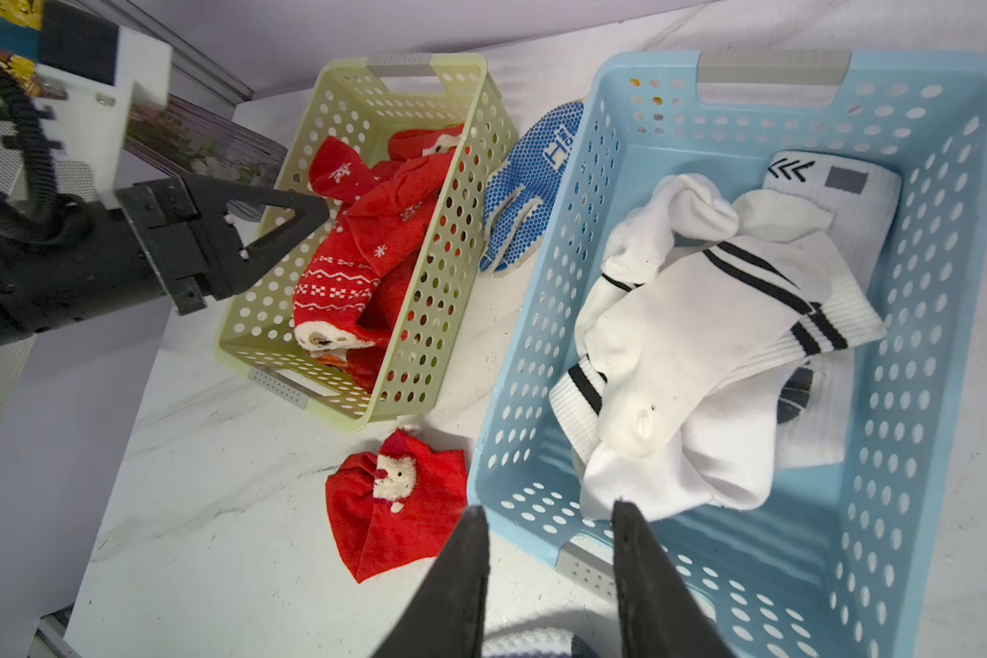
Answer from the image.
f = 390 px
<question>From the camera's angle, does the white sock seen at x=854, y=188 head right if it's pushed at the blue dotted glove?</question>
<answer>no</answer>
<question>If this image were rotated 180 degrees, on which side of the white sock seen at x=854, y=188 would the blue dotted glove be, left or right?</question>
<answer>right</answer>
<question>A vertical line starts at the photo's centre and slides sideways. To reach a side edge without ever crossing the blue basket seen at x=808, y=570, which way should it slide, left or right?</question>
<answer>left</answer>
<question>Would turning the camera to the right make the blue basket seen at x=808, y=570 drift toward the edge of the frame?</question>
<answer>no</answer>
